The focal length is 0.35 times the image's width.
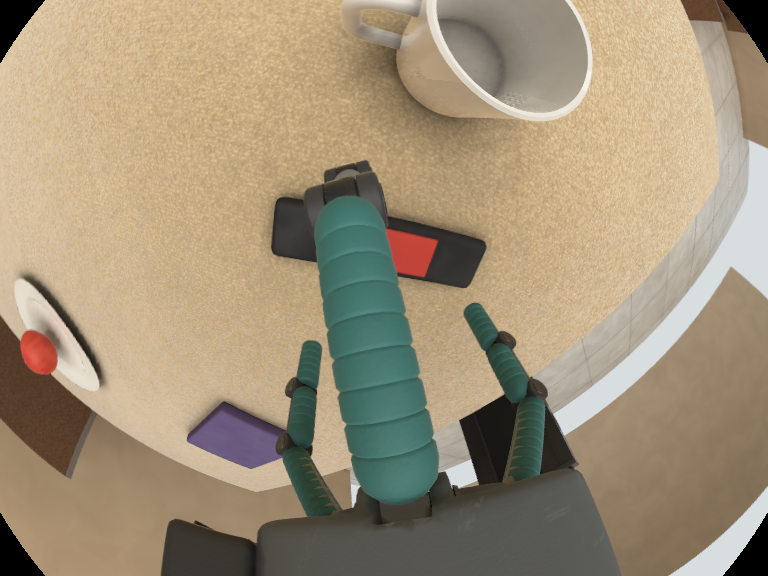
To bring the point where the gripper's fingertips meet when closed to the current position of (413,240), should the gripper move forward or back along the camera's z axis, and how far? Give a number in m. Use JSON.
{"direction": "forward", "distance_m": 0.028}

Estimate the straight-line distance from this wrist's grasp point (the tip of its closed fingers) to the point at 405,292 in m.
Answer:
0.079

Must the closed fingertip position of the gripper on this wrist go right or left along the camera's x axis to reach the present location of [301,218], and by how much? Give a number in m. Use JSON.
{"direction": "left", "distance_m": 0.059}

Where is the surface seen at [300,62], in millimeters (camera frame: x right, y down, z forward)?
(-58, -158, 134)

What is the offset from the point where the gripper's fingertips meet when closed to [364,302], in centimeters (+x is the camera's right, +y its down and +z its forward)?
(-0.2, 0.1, -13.1)

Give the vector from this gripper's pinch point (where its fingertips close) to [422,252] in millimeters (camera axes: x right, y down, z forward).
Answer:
(32, -29, 35)

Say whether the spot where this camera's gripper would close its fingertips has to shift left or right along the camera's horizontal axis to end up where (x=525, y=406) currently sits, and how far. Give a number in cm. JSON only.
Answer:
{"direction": "right", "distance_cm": 7.4}

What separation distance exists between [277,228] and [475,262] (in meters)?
0.166

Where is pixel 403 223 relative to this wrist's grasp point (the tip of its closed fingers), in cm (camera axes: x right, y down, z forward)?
(1.6, -5.1, 2.5)

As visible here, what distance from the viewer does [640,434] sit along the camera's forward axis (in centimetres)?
206.5

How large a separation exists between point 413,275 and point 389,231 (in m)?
0.047

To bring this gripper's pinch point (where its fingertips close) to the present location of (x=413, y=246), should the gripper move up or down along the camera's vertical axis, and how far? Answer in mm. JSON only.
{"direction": "up", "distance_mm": 34}

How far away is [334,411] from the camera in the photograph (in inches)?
13.93

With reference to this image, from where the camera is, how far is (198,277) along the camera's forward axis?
21.6 centimetres

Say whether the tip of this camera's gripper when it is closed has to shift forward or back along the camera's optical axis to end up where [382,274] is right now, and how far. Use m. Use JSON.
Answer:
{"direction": "back", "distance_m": 0.128}

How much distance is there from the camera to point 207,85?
0.129 meters

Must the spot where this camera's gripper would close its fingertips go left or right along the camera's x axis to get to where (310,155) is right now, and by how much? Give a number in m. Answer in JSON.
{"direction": "left", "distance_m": 0.052}

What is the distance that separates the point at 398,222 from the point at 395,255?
0.026m

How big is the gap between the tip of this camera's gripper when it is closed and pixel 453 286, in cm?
9.2

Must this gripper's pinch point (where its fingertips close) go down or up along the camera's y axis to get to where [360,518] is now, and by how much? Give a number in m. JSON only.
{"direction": "down", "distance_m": 0.037}
